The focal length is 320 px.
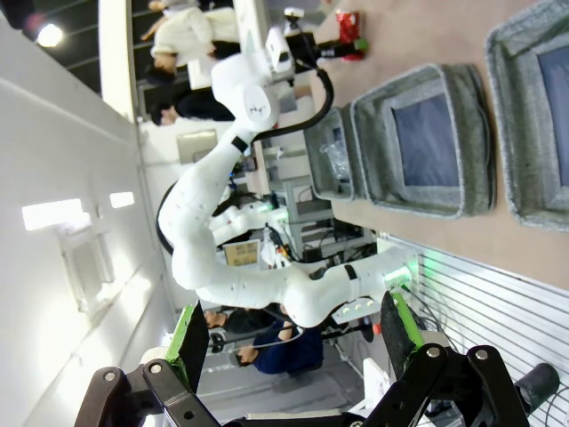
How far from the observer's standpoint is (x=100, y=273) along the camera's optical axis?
9.932ft

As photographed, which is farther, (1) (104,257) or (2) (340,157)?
(1) (104,257)

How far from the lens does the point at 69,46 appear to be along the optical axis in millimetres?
4013

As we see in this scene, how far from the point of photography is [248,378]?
4.27 m

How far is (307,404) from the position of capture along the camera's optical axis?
376.6 centimetres

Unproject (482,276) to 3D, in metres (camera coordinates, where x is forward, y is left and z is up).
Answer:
(0.626, -0.445, -0.125)

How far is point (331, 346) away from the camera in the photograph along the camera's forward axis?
15.358 ft

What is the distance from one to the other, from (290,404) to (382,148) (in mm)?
4049

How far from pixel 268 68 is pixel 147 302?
4410 mm

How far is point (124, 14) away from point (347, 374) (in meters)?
6.83

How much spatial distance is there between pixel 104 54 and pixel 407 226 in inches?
230.61

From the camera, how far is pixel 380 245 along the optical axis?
1101mm

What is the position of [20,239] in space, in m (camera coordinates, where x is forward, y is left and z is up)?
(1.782, 1.874, -0.140)

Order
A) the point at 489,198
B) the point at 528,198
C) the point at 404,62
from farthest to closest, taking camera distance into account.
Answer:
the point at 404,62
the point at 489,198
the point at 528,198

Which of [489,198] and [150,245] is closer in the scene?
[489,198]

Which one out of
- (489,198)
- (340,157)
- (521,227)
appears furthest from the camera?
(340,157)

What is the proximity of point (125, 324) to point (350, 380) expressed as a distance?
9.905 ft

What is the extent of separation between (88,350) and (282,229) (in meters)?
1.98

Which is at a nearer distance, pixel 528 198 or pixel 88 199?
pixel 528 198

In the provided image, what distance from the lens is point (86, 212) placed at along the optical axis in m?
3.06

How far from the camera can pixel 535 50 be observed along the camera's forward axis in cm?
25.2

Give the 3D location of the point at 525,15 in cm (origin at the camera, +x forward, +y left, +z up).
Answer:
(20.5, -23.9, 20.1)

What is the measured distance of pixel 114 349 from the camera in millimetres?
2790
